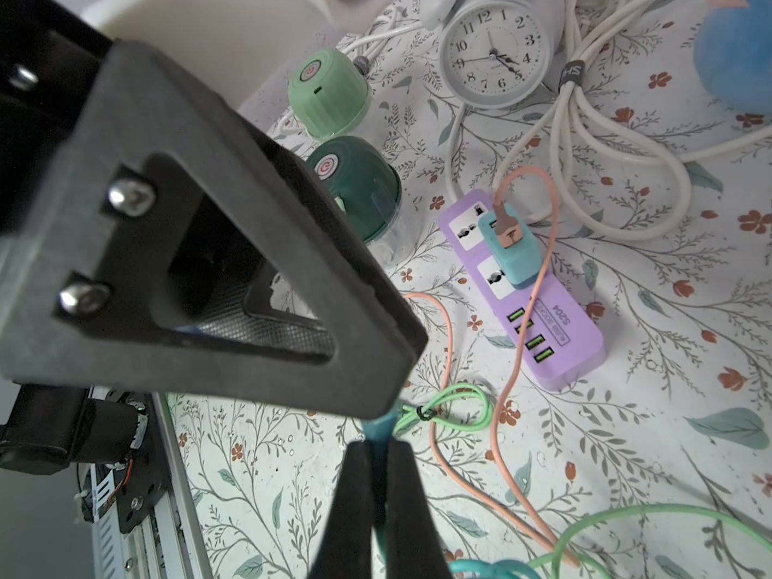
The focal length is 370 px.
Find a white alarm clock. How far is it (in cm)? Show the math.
Location: (498, 13)
Endpoints: (442, 32), (564, 10)
Span in pixels = √((564 - 442)² + (32 - 10)²) = 124 px
True span ≈ 10.5 cm
Distance = focal length · true span / span in pixels = 370 · 10.5 / 124 = 31.3 cm
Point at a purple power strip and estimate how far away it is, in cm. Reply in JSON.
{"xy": [571, 335], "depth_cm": 23.8}
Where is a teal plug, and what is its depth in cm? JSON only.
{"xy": [520, 259], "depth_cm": 23.5}
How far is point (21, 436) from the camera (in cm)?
33.8
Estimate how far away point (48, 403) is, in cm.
35.4
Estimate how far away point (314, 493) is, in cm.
31.3
